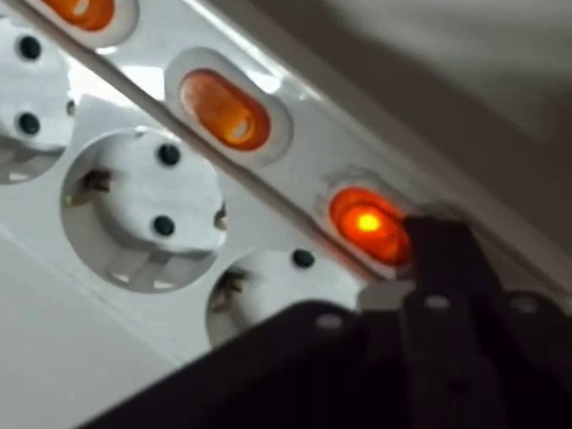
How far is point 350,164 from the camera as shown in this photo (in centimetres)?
16.8

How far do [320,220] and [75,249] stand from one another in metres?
0.06

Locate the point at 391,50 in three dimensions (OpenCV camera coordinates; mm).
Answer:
(27, -42, 195)

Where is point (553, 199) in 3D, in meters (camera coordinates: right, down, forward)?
(0.070, -0.004, 0.202)

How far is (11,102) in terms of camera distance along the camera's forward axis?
0.19m

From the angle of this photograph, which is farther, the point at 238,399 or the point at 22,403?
the point at 22,403

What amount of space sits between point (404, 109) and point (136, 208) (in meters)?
0.07

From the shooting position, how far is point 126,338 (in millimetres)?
241

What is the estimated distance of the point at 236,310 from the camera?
193 mm

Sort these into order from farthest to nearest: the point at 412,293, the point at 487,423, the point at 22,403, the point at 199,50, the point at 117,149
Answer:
the point at 22,403 > the point at 117,149 > the point at 199,50 > the point at 412,293 > the point at 487,423

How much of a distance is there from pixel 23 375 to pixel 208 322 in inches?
3.84

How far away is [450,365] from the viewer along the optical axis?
0.340 ft

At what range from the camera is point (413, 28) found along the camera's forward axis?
192mm

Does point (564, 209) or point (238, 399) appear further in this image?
point (564, 209)

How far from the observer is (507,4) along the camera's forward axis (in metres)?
0.19

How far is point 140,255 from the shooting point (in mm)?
194

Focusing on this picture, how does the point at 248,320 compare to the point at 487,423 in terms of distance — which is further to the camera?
the point at 248,320

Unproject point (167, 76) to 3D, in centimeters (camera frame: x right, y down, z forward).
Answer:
(-2.6, -3.0, 16.9)

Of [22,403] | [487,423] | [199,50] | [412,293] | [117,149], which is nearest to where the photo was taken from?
[487,423]

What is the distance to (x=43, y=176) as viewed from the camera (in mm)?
178

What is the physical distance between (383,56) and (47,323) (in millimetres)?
132

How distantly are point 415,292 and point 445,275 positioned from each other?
0.037ft

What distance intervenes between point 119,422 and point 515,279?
102 millimetres
